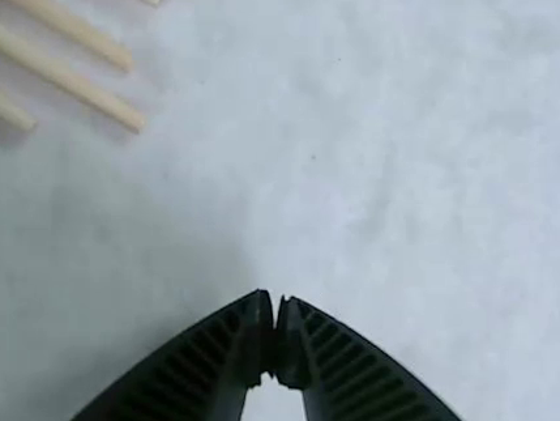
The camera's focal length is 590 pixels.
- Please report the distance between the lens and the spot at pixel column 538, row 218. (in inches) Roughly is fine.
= 6
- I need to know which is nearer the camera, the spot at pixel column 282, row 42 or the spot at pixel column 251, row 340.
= spot at pixel column 251, row 340
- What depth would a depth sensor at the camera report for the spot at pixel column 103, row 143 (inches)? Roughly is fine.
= 5
